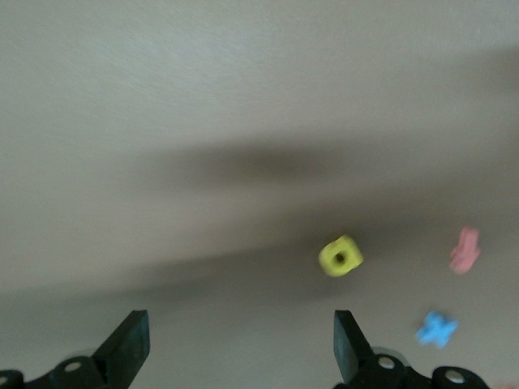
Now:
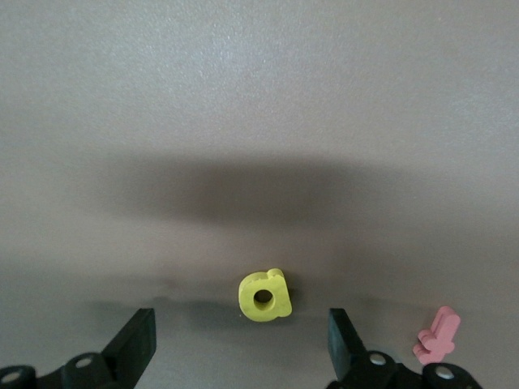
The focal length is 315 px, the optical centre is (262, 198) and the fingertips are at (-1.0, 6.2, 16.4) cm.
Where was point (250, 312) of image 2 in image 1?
[333, 270]
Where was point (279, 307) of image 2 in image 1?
[352, 261]
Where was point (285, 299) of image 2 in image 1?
[355, 253]
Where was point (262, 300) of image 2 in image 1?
[340, 259]
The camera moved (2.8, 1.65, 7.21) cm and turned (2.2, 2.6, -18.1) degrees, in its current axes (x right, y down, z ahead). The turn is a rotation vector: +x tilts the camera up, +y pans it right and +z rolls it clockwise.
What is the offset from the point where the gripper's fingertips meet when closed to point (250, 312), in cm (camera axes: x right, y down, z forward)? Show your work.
Match in image 1: (333, 270)
Lens distortion: small
Corrected for the turn = (333, 270) rotated by (-2.2, -2.6, 18.1) degrees = (291, 298)
Parallax in x = 291 - 250 = 41 px
Pixels from centre = 291 - 262 = 29 px
Depth = (focal length * move right - pixels from centre * move ahead) / parallax = (315 * 2.8 - 29 * 7.21) / 41 = (882 - 209.09) / 41 = 672.91 / 41 = 16.4 cm
Right of the camera = (x - centre x) * depth / focal length = (250 - 262) * 16.4 / 315 = -0.6 cm
Down from the camera = (y - centre y) * depth / focal length = (312 - 198) * 16.4 / 315 = 5.9 cm
Offset = (right, down, depth) - fingertips = (-0.6, 5.9, 16.4) - (-1.0, 6.2, 16.4) = (0.4, -0.3, 0.0) cm
Is that point where the fingertips would close? yes
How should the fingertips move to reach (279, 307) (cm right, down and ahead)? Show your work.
Match in image 1: (352, 261)
Lens distortion: small
Corrected for the turn = (352, 261) rotated by (-2.2, -2.6, 18.1) degrees = (312, 295)
Parallax in x = 312 - 279 = 33 px
Pixels from centre = 312 - 262 = 50 px
Depth = (focal length * move right - pixels from centre * move ahead) / parallax = (315 * 2.8 - 50 * 7.21) / 33 = (882 - 360.5) / 33 = 521.5 / 33 = 15.8 cm
Right of the camera = (x - centre x) * depth / focal length = (279 - 262) * 15.8 / 315 = 0.9 cm
Down from the camera = (y - centre y) * depth / focal length = (307 - 198) * 15.8 / 315 = 5.5 cm
Offset = (right, down, depth) - fingertips = (0.9, 5.5, 15.8) - (-1.0, 6.2, 16.4) = (1.9, -0.7, -0.6) cm
Is that point where the fingertips would close? yes
